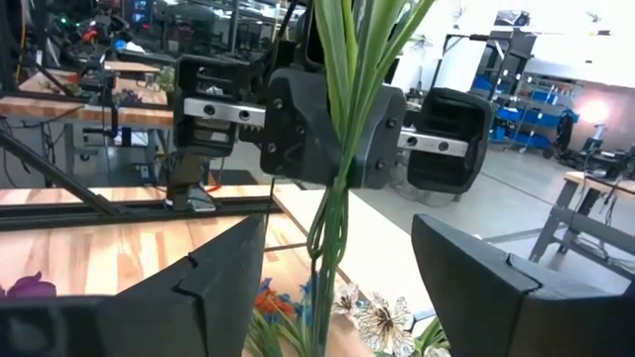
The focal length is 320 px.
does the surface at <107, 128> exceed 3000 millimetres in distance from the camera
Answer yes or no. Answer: No.
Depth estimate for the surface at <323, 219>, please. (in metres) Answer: 0.143 metres.
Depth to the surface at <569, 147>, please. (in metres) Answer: 5.455 metres.
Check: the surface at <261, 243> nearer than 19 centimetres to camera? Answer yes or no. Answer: Yes.
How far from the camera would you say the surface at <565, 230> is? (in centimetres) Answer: 274.7 centimetres.
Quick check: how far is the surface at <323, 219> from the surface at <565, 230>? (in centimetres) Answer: 340.4 centimetres.
